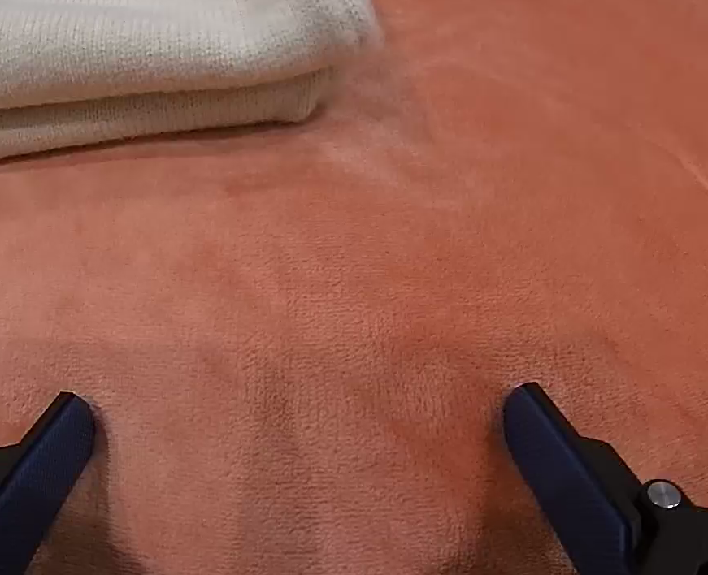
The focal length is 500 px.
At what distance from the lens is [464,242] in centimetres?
14.0

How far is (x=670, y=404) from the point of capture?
11.4 cm

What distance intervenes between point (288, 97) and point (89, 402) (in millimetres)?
111

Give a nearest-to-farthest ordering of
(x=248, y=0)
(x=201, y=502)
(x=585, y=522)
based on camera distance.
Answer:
(x=585, y=522) < (x=201, y=502) < (x=248, y=0)

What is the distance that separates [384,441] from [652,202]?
0.130m

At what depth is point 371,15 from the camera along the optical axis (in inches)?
5.45

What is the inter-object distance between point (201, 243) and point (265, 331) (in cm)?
3.4

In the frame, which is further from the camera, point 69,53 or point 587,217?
point 587,217

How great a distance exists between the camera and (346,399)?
0.365 ft

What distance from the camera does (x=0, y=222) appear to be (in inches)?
5.21

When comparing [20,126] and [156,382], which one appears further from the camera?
[20,126]

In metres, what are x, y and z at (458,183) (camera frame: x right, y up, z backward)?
(0.033, 0.032, -0.154)

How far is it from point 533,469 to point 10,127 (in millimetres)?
185

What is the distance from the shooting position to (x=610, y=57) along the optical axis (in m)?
0.226

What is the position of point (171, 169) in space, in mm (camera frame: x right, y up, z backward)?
(-58, 38, -149)

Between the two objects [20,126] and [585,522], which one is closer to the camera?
[585,522]

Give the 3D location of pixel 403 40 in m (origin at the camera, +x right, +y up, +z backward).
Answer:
(0.025, 0.113, -0.210)

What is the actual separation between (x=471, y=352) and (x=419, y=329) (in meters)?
0.014

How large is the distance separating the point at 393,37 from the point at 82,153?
146mm

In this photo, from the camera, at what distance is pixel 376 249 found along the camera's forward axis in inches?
5.36

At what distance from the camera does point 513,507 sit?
10.0 cm

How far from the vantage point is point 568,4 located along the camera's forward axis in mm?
268

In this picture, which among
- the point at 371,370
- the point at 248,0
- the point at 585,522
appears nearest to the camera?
the point at 585,522
